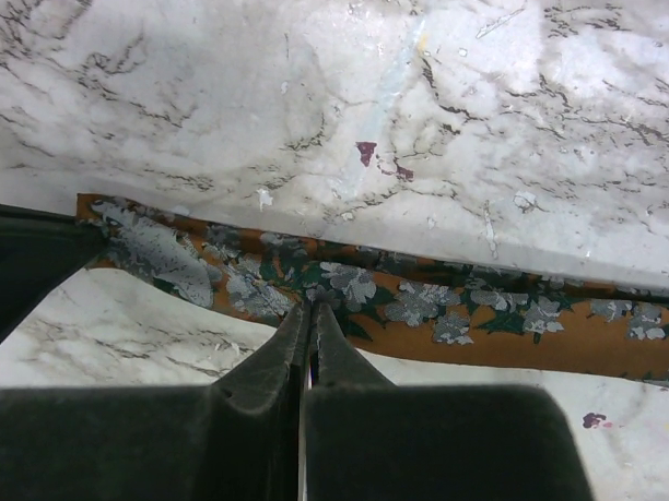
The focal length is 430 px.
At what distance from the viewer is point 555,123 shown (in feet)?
0.49

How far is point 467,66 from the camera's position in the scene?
14.8 cm

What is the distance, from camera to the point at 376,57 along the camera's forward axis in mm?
152

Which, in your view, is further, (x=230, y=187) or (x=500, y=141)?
(x=230, y=187)

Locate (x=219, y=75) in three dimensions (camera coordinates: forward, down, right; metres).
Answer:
(0.164, -0.067, -0.044)

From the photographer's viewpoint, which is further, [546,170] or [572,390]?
[572,390]

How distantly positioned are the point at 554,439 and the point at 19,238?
0.18 metres

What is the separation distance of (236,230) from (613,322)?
0.501 feet

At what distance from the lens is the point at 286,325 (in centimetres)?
12.0

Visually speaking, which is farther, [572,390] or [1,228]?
[572,390]

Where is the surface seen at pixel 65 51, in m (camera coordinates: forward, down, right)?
(0.172, -0.080, -0.109)

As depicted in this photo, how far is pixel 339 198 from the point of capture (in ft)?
0.56

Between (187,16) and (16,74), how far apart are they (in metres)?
0.08

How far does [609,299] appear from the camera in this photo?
161 mm

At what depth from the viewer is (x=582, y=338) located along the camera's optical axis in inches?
6.42

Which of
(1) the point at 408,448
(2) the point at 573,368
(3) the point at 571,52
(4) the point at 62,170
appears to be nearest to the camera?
(1) the point at 408,448

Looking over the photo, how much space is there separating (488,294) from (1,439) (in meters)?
0.16

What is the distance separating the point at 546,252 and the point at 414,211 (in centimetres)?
5.3

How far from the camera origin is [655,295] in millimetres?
163

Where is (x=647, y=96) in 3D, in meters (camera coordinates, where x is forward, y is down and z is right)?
(0.142, -0.051, 0.104)

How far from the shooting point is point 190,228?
0.599 ft

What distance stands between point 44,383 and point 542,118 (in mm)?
282

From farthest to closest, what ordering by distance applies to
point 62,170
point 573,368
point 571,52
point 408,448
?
point 62,170, point 573,368, point 571,52, point 408,448
